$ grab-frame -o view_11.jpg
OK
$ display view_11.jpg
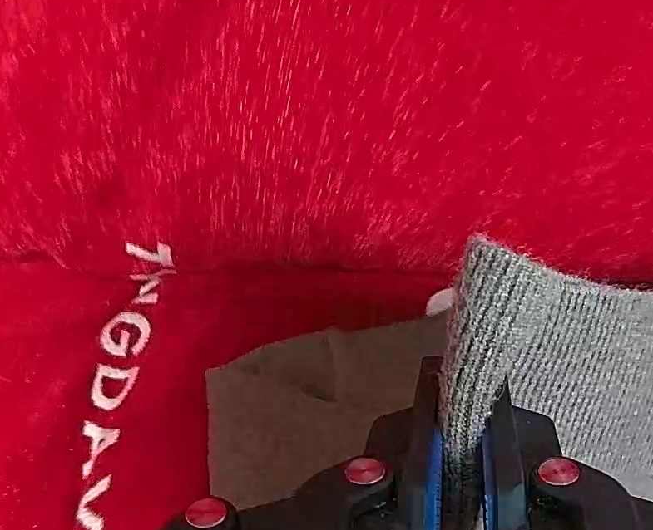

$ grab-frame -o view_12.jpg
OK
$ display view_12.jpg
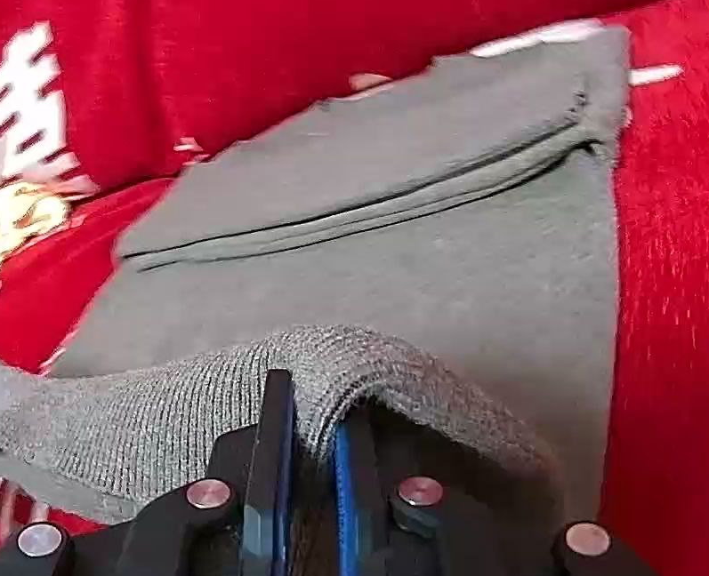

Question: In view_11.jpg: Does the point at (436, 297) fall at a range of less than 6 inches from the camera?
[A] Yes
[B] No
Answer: [B]

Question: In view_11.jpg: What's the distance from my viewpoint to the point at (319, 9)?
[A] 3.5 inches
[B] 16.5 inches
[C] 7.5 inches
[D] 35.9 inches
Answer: [C]

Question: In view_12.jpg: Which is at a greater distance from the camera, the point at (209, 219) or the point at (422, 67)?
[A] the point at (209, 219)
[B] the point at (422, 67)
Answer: [B]

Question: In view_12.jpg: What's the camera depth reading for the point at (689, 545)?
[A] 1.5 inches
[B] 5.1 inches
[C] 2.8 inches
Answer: [B]

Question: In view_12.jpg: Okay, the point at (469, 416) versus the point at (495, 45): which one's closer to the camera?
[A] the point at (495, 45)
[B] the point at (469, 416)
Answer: [B]

